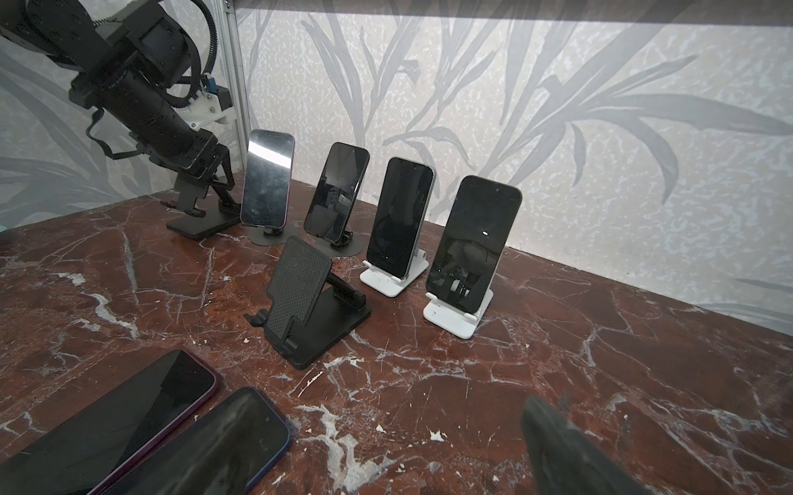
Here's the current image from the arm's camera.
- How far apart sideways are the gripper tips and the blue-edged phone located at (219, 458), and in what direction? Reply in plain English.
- 1.8 inches to the left, approximately.
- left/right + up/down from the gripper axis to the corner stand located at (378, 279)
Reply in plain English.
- It's 0.7 inches to the left and 5.2 inches down.
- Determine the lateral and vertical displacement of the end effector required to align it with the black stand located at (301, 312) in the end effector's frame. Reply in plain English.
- In the tool frame, pointing the fingers straight at the black stand located at (301, 312) calls for a shift of 3.3 inches to the left and 3.2 inches down.
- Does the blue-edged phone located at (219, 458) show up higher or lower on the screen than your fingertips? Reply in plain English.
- In the 2D image, the blue-edged phone located at (219, 458) appears lower than the fingertips.
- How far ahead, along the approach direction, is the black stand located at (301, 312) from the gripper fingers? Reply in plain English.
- Close to 6.0 inches.
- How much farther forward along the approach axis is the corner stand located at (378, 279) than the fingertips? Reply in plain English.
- 11.4 inches ahead.
